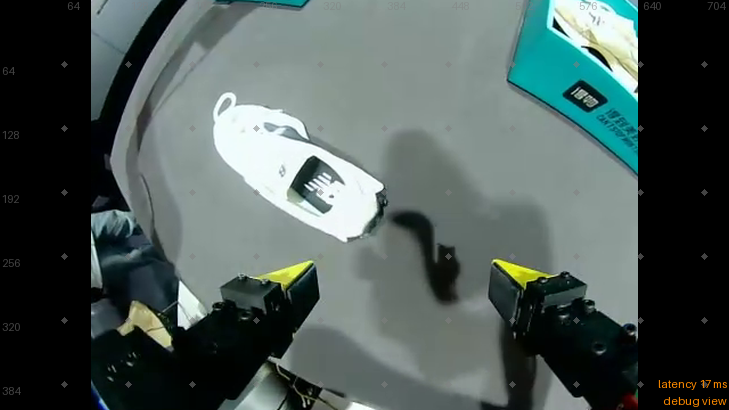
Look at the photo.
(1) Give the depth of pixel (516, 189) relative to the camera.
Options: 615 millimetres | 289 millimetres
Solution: 289 millimetres
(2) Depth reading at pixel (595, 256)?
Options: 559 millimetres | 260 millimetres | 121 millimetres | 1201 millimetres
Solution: 260 millimetres
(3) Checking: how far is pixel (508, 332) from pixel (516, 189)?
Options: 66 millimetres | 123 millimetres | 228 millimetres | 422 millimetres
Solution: 228 millimetres
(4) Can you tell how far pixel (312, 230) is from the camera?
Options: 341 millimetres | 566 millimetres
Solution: 341 millimetres
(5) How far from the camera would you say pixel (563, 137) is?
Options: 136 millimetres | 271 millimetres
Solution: 271 millimetres
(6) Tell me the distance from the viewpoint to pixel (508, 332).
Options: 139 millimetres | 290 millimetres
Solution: 290 millimetres
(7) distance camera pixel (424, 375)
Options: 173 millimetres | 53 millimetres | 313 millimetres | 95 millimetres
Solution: 313 millimetres
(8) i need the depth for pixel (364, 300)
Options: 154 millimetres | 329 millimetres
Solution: 329 millimetres
